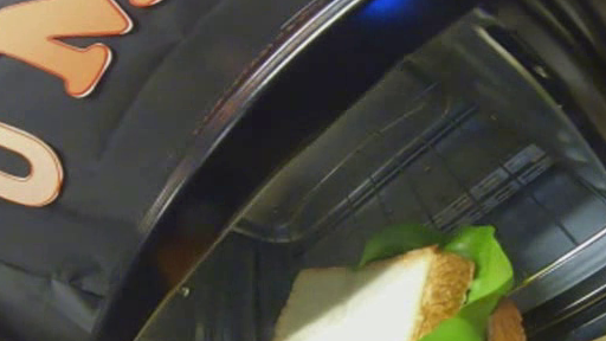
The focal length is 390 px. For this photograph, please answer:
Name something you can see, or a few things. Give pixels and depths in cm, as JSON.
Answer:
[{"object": "oven", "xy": [342, 84], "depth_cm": 7.6}]

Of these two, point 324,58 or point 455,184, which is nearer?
point 324,58

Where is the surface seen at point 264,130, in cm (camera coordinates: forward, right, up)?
(8.1, -0.8, 1.0)

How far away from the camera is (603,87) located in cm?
6.4

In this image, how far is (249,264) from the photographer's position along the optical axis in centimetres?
33.6

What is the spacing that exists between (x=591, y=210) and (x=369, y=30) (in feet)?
0.494

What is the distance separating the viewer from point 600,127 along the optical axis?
0.074 meters

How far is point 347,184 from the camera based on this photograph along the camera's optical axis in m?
0.345

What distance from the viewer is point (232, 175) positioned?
0.088m

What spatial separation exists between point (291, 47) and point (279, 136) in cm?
2.2

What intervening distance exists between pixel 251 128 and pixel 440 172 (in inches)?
8.14

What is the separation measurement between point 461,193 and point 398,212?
5.6 centimetres

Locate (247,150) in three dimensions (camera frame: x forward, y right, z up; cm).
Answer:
(8.4, -1.2, 0.5)

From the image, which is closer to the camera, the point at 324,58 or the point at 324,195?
the point at 324,58

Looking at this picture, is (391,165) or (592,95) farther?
(391,165)

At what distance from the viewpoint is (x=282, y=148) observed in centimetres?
8.5

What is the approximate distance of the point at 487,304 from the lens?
0.302ft

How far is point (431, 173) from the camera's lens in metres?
0.266
